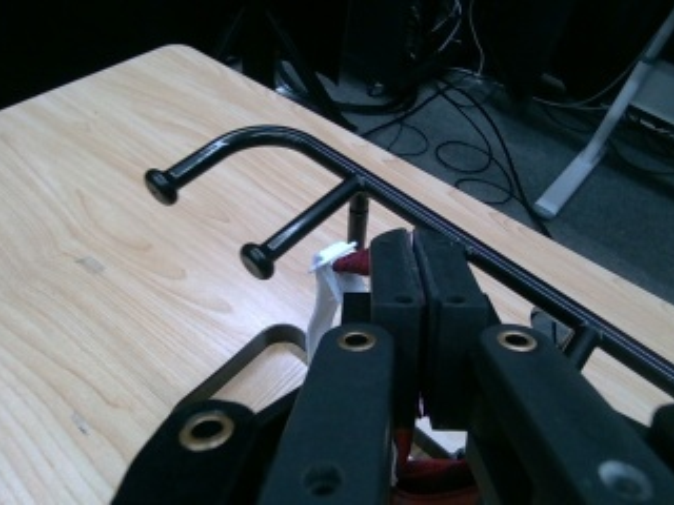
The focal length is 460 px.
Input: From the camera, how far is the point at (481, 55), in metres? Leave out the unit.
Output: 1.736
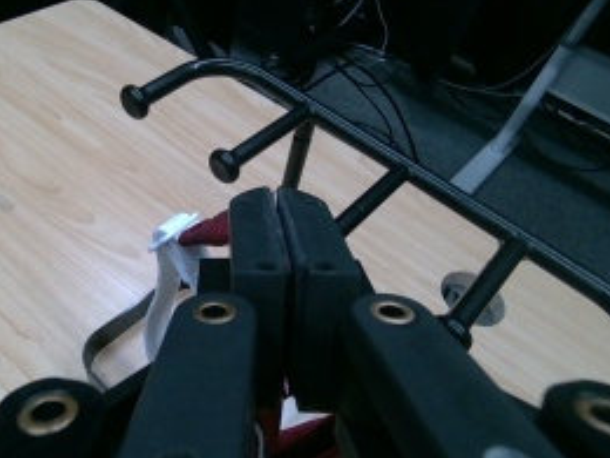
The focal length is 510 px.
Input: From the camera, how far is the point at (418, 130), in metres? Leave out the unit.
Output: 1.684
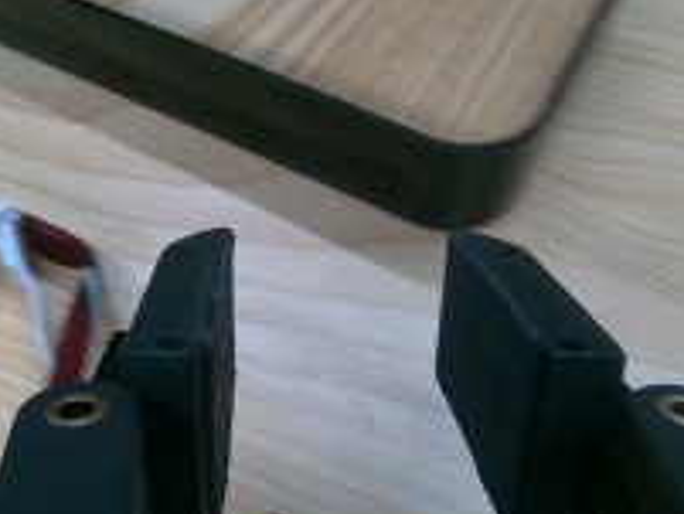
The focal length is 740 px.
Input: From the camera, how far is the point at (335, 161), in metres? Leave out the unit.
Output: 0.171
